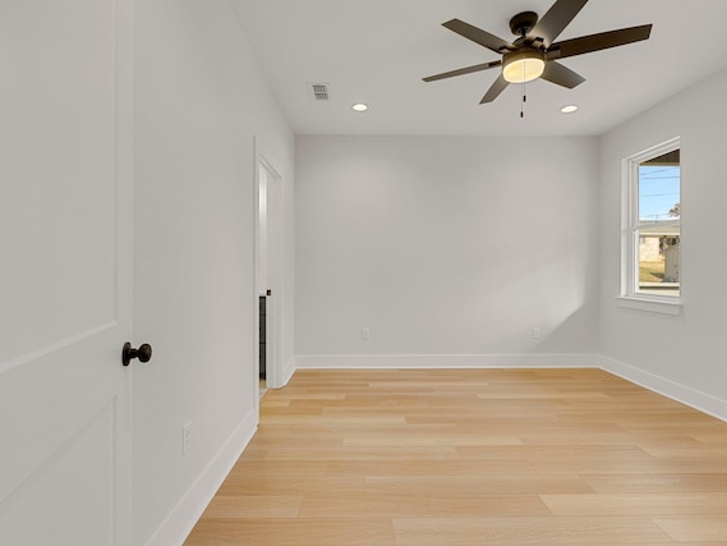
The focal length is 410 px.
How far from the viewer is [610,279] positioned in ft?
14.6

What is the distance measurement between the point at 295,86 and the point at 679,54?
278cm

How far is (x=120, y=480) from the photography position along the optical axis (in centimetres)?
108

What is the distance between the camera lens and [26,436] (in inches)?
28.3

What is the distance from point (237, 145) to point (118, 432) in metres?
1.83

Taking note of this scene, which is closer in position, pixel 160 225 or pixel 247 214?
pixel 160 225

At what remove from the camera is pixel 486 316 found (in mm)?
4619

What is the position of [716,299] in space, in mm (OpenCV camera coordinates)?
(2710, 206, 3153)

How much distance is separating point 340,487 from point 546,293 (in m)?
3.45

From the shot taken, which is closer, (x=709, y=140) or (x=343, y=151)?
(x=709, y=140)

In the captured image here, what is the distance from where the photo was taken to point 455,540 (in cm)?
170

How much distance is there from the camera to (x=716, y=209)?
3.15m

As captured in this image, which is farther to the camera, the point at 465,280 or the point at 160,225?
the point at 465,280

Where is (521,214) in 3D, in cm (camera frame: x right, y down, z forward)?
(179, -66, 462)

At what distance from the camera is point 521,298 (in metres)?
4.63

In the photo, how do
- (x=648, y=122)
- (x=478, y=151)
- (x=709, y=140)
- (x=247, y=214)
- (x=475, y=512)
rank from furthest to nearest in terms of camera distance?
(x=478, y=151) → (x=648, y=122) → (x=709, y=140) → (x=247, y=214) → (x=475, y=512)

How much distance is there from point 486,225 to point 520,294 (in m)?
0.87

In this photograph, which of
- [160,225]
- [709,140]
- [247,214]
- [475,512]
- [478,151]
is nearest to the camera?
[160,225]

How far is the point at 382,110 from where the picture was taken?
3.82 m

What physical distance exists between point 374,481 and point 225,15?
262 cm

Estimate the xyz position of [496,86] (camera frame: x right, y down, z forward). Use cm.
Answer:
(87, -122, 268)

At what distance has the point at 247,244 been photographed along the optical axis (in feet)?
8.76

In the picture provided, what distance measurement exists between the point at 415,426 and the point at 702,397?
7.71 feet
